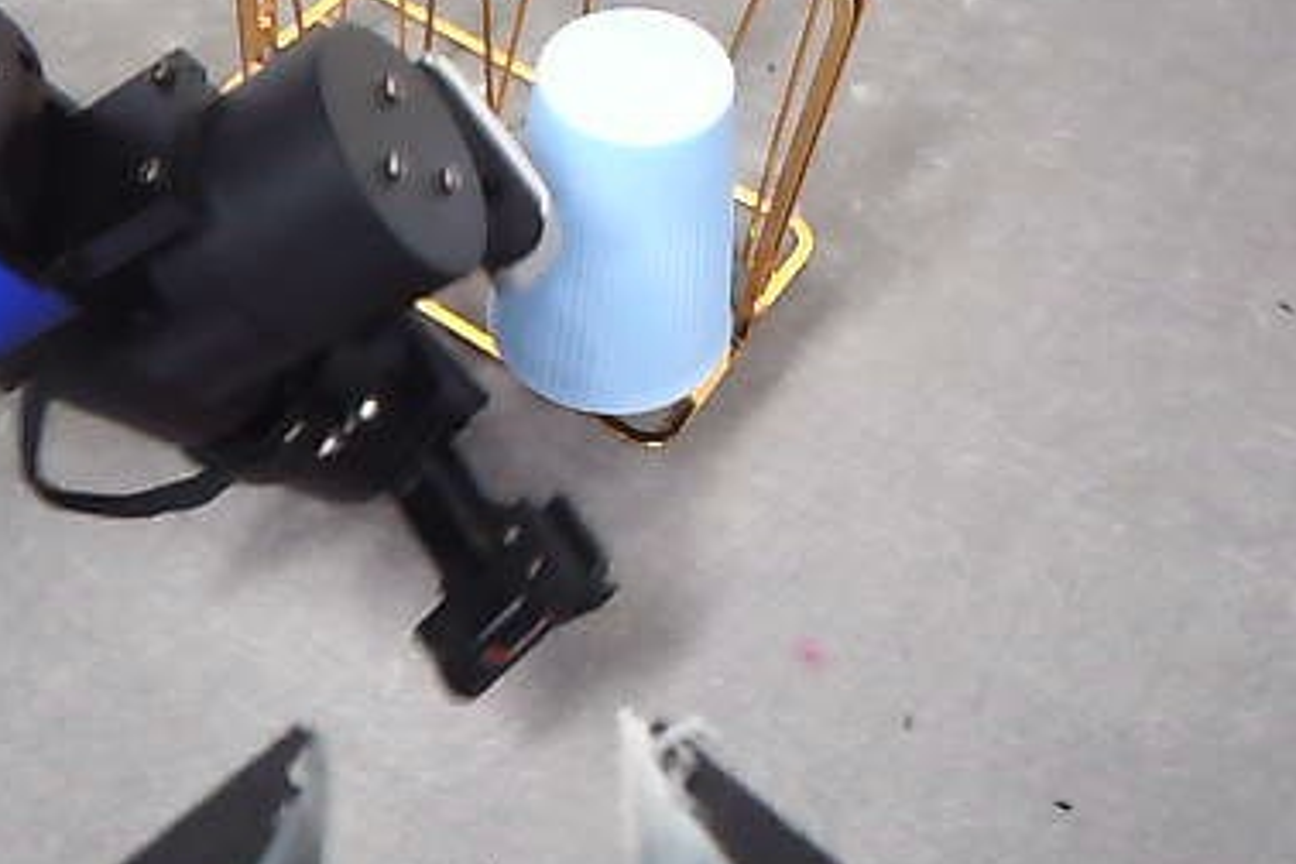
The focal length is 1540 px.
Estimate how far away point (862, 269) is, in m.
0.59
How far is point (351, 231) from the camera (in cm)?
32.1
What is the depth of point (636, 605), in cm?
51.0
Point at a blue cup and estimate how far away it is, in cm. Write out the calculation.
Pixel: (618, 317)
Opposite edges: (612, 12), (612, 413)
Size in the image = 413 - 12 = 401 px
True size ≈ 12.5 cm
Distance from the camera = focal length * true size / size in the image = 1540 * 12.5 / 401 = 48.0 cm
